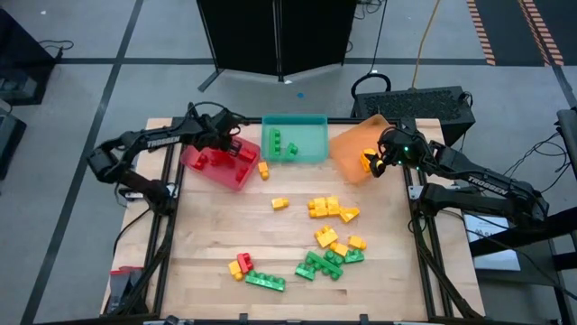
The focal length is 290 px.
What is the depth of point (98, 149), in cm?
68.6
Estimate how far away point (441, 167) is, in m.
0.734
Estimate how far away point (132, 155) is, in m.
0.702
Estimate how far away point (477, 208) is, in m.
0.813
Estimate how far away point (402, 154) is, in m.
0.828
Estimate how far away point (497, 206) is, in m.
0.777
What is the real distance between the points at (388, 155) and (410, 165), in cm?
7.8
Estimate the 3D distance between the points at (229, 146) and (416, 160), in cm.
59.7
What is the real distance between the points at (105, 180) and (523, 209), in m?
1.010
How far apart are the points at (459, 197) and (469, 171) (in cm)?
16.5
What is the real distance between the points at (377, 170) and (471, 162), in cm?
23.8
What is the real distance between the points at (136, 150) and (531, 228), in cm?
100.6
